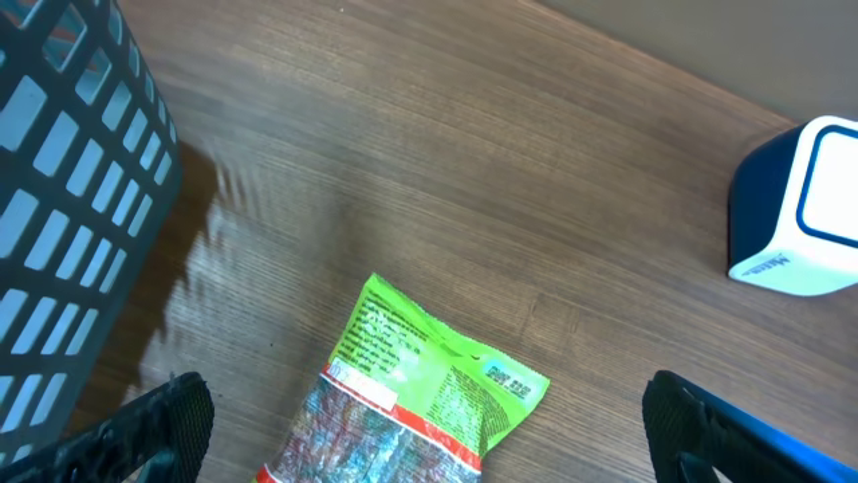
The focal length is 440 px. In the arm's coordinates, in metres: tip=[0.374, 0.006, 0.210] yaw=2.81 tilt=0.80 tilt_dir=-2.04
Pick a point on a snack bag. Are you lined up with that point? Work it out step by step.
Snack bag: pixel (421, 396)
Spot straight below the gripper: (383, 394)
Offset right in the picture ≈ 0.023 m
Offset up in the picture ≈ 0.000 m
Picture right, in the arm's axes = (cos(yaw), sin(yaw)) = (cos(2.81), sin(2.81)) = (-0.946, 0.326)
Picture up, in the arm's axes = (-sin(yaw), cos(yaw)) = (-0.326, -0.946)
Move = offset right · picture right + offset up · picture up = 0.023 · (-0.946, 0.326) + 0.000 · (-0.326, -0.946) = (-0.022, 0.007) m
New position = tip + move = (0.374, 0.006) + (-0.022, 0.007) = (0.352, 0.013) m
Distance to move = √((-0.022)² + 0.007²) = 0.023 m
Lined up (within 0.02 m)? 0.023 ≥ 0.02, so no
